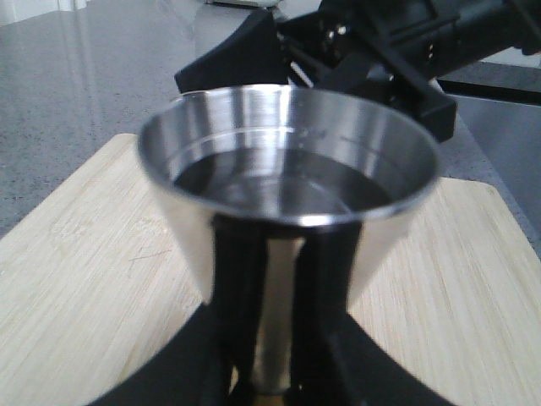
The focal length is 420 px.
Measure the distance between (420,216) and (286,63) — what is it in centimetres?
12.5

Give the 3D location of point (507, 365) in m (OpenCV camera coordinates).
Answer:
(0.096, 0.073, 0.170)

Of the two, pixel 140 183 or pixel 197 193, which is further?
pixel 140 183

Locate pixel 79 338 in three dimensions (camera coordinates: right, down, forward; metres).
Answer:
(-0.075, 0.060, 0.164)

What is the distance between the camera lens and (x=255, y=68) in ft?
0.835

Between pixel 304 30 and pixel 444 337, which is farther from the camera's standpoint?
pixel 304 30

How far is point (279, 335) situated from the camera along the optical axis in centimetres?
6.3

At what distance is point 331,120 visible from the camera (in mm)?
83

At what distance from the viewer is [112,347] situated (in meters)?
0.162

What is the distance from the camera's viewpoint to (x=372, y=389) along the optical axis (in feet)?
0.215

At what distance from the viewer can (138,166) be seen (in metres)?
0.277

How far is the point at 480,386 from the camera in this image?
0.529 feet

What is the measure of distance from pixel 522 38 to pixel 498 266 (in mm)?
130

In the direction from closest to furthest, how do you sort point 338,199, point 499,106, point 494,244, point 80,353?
point 338,199 → point 80,353 → point 494,244 → point 499,106

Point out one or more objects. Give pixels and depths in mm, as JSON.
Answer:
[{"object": "jigger", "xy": [287, 161], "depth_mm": 86}]

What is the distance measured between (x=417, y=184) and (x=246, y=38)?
0.643 feet

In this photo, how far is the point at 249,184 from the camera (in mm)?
85

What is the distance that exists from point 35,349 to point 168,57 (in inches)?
18.09
